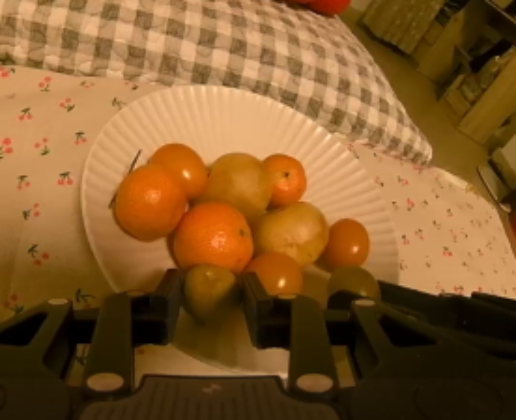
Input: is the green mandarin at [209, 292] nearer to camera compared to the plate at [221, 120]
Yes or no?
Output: Yes.
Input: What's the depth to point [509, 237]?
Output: 1282 millimetres.
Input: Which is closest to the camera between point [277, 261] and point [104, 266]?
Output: Point [104, 266], I think.
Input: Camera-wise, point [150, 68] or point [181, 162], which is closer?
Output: Point [181, 162].
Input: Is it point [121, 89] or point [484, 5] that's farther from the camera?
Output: Point [484, 5] is further.
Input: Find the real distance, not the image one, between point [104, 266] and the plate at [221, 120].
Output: Close to 153 millimetres.
